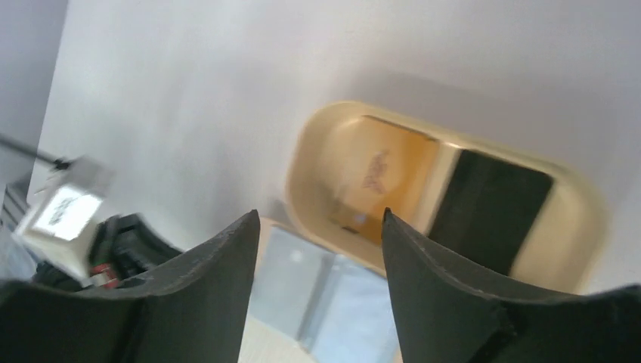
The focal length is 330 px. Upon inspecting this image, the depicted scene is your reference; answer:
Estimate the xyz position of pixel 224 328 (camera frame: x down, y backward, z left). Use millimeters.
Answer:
(42, -94, 29)

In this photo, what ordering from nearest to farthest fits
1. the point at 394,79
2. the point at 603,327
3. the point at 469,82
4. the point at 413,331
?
the point at 603,327 < the point at 413,331 < the point at 469,82 < the point at 394,79

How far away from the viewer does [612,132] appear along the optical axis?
0.622 ft

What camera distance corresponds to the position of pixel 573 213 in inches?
7.84

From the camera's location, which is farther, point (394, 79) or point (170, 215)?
point (170, 215)

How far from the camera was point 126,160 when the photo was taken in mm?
408

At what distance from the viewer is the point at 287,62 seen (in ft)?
0.958

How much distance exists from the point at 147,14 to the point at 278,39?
0.200 m

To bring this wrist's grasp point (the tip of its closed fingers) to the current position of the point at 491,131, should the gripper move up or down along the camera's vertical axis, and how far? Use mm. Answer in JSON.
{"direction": "up", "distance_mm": 50}

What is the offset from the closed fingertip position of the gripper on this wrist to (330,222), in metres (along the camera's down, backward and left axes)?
(0.018, -0.128, -0.008)

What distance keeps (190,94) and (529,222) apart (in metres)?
0.333

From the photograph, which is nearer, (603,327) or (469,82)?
(603,327)

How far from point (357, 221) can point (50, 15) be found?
0.570 m

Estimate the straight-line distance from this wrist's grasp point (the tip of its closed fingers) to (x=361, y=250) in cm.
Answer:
11.8

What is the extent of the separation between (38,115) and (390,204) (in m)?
0.605

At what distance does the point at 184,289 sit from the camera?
0.068 m

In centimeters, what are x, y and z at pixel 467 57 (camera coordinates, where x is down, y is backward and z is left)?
(-8.6, -22.4, -10.0)

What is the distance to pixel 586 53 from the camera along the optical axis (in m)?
0.194

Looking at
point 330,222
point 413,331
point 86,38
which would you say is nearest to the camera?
point 413,331

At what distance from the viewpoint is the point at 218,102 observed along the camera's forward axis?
13.05 inches

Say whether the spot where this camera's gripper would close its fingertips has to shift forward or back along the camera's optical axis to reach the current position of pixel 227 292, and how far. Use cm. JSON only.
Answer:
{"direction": "back", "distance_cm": 5.3}

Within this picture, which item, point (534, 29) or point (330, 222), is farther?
point (330, 222)

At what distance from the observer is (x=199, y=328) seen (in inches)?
2.96

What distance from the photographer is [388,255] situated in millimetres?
129

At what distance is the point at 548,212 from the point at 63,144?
598 mm

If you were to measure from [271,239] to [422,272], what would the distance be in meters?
0.234

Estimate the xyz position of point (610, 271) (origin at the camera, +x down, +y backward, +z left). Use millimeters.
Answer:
(53, -192, -171)
